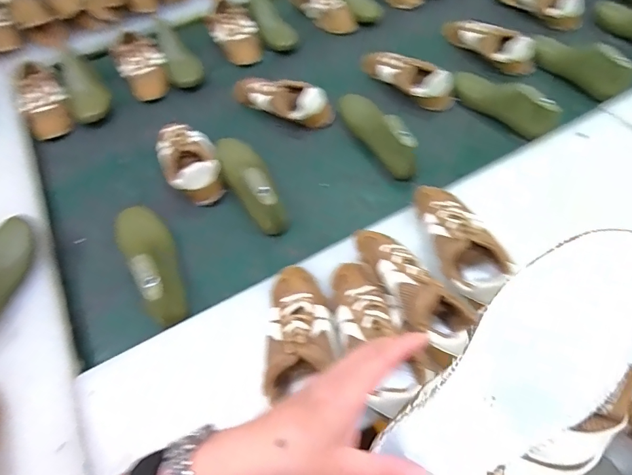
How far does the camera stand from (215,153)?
0.782 m

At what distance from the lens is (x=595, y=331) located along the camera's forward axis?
237 mm

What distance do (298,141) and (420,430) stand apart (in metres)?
0.672

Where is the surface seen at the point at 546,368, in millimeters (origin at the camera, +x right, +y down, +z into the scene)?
(141, 80, 246)

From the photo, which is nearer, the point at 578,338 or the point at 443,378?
the point at 578,338

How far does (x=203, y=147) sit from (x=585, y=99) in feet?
2.789

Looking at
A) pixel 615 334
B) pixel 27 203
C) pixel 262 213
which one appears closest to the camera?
pixel 615 334

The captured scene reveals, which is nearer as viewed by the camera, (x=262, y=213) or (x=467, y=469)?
(x=467, y=469)

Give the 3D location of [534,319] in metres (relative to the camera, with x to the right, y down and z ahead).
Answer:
(0.140, 0.053, 0.258)

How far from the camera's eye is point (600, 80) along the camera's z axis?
88.1 cm

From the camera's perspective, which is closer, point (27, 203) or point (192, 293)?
point (192, 293)

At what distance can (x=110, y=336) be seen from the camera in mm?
617

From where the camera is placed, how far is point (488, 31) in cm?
93.2

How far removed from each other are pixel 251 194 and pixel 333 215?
185 millimetres

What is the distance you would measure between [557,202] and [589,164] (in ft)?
0.330

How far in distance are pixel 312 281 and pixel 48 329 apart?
1.356ft

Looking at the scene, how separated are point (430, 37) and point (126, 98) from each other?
2.559 ft

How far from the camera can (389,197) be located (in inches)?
30.94

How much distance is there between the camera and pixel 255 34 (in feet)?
3.389

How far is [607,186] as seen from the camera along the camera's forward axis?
69.3 centimetres

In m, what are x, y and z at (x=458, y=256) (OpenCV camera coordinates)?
(0.195, 0.027, 0.554)

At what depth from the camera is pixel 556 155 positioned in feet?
2.394

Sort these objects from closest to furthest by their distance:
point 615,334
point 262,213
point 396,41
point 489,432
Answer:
1. point 615,334
2. point 489,432
3. point 262,213
4. point 396,41
